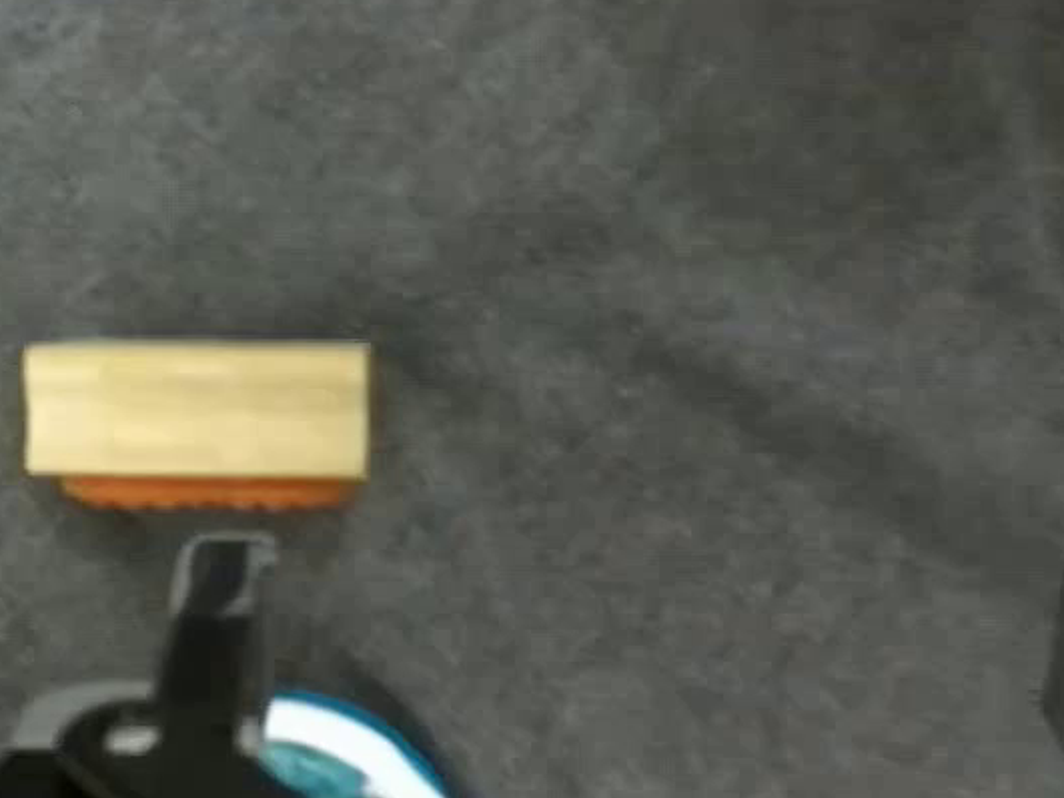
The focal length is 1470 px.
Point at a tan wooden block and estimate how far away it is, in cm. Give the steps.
Location: (149, 410)
Endpoints: (27, 412), (367, 412)
Size in the image = 367 - 27 = 340 px
Actual size ≈ 5.4 cm
Depth = focal length * actual size / size in the image = 1470 * 5.4 / 340 = 23.3 cm
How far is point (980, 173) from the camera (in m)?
0.258
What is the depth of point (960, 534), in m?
0.265
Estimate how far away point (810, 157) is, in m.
0.259
